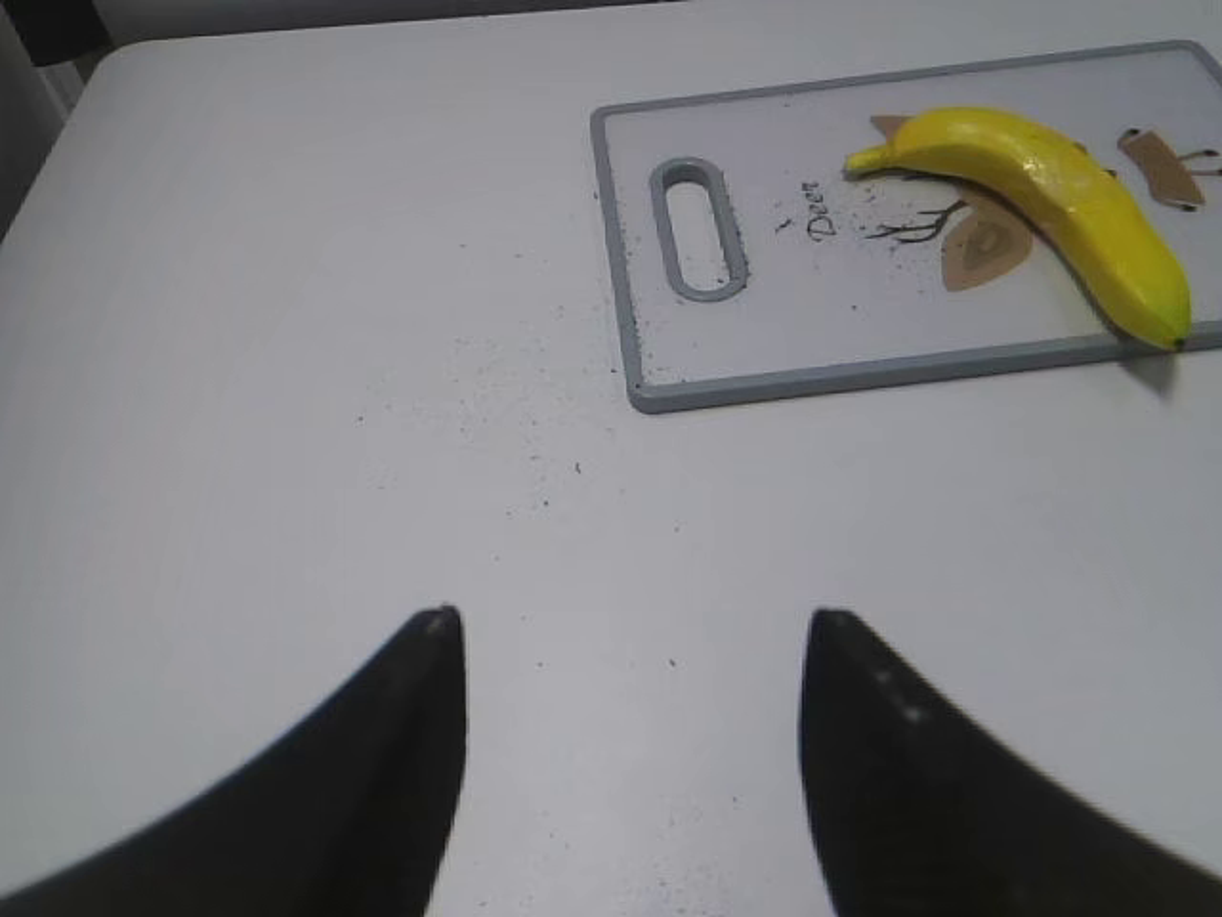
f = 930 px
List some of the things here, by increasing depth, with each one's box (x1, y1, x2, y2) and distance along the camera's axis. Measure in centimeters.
1. yellow banana: [846, 107, 1191, 350], 43.7 cm
2. gray cutting board: [592, 42, 1222, 413], 45.1 cm

